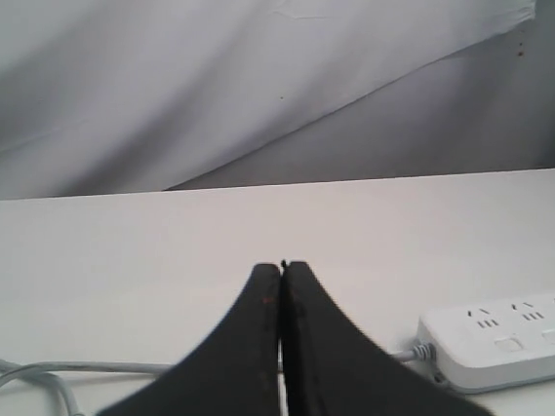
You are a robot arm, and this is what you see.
The spot at pixel (335, 23) from the table at (161, 279), distance? 0.562 m
What's the distance to the table at (161, 279) from the camera position? 0.489 m
Find how much deeper the spot at pixel (74, 72) is than the spot at pixel (175, 209) in this image. 0.115 m
Give me the depth of the spot at pixel (384, 279). 0.487 m
